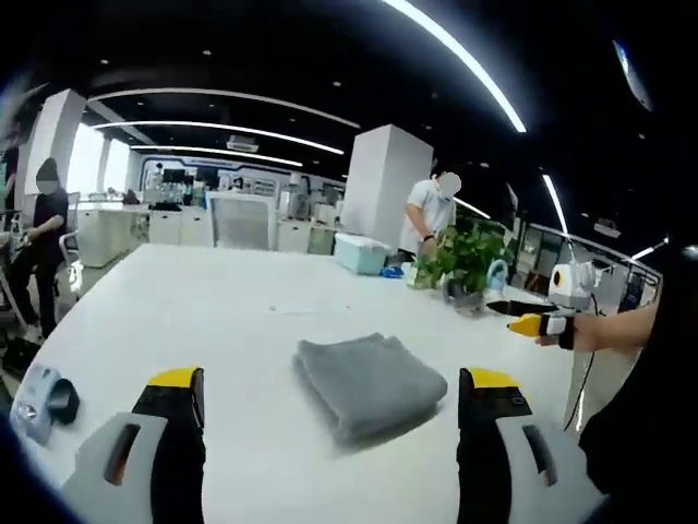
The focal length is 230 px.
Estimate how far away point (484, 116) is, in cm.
221.3
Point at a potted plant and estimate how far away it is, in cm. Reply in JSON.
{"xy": [462, 261], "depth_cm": 78.0}
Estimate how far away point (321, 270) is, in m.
0.919
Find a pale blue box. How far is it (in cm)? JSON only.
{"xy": [360, 253], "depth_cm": 94.7}
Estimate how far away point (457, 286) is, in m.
0.794
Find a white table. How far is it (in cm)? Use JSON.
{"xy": [217, 307], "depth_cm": 44.8}
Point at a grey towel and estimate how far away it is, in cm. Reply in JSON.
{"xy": [369, 383], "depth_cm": 28.3}
